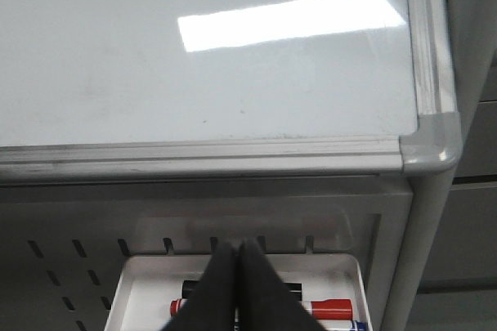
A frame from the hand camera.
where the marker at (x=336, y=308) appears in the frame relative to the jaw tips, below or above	below
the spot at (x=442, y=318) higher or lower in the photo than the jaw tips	lower
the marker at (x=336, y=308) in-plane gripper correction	right 3.2 inches and down 6.0 inches
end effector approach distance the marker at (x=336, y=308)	6.4 inches
